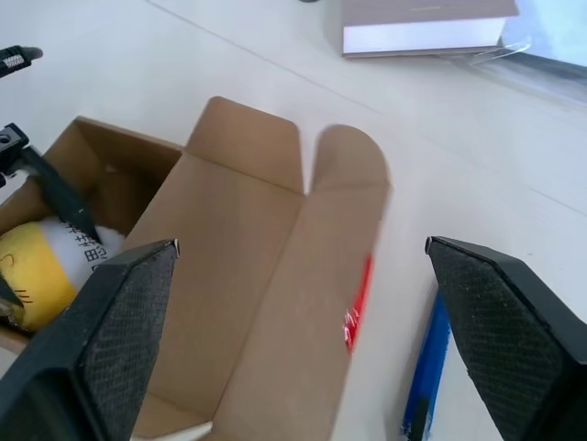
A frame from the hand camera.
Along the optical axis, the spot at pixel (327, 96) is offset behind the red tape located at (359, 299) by 18.3 cm.
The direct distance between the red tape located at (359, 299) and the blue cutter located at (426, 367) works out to 8.2 cm.
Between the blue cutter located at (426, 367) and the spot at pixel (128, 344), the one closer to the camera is the spot at pixel (128, 344).
